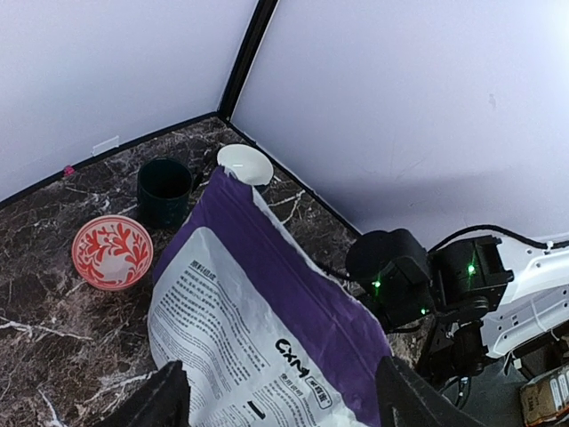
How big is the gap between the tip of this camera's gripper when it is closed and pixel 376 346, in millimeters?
70

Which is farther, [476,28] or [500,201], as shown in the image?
[500,201]

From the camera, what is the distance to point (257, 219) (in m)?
0.168

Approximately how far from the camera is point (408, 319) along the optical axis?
304mm

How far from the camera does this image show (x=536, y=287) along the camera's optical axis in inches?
9.45

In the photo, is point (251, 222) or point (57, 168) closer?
point (251, 222)

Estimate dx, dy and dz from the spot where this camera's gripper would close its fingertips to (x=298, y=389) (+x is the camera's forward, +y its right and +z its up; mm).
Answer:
(81, 11, -57)

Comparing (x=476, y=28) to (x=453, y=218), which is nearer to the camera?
(x=476, y=28)

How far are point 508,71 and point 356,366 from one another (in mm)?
546

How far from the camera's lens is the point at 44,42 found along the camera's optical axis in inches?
11.56

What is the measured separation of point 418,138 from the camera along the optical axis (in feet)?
1.809

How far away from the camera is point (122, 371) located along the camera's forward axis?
32.2cm

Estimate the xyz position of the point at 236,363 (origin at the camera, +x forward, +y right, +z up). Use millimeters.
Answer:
(201, -29, -107)

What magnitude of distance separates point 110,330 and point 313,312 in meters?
0.324

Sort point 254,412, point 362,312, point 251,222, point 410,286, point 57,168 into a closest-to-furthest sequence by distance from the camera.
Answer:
point 362,312, point 251,222, point 254,412, point 410,286, point 57,168

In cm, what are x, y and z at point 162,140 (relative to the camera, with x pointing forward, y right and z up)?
(60.8, -24.5, 15.9)

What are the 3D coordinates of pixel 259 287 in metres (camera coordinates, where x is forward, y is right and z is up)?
(0.180, -0.011, -0.044)

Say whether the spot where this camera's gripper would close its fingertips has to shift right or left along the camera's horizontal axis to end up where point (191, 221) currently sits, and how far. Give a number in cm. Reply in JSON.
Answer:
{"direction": "left", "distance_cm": 6.1}

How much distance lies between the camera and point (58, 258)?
0.371 meters

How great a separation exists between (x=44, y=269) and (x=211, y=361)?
1.044 ft

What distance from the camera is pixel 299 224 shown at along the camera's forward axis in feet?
1.993

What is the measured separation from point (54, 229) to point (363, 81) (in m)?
0.627

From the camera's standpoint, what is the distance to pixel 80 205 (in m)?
0.439

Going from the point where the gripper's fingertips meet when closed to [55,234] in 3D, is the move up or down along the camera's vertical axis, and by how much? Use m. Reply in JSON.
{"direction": "up", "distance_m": 0.023}

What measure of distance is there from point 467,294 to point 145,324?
1.279ft

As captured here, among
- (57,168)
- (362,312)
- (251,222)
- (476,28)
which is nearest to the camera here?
(362,312)

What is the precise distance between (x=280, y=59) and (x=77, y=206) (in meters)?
0.529
